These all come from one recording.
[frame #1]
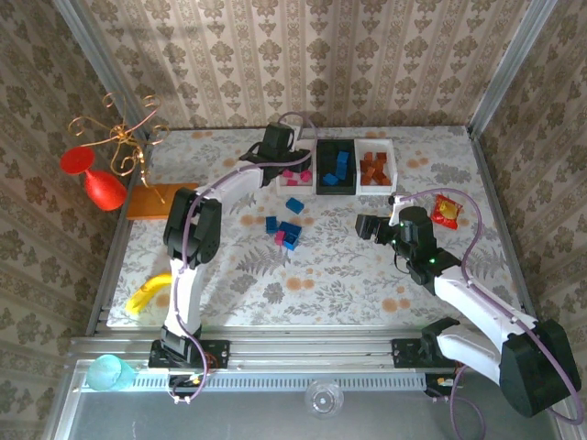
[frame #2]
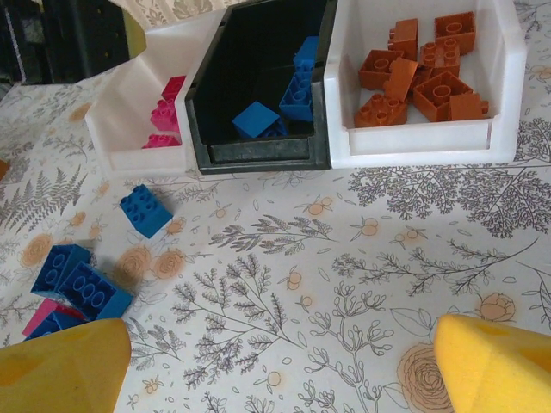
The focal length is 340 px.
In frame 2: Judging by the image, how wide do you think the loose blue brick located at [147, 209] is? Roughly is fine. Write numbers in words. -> Thirty-four millimetres.
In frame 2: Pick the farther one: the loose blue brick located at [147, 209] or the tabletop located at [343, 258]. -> The loose blue brick.
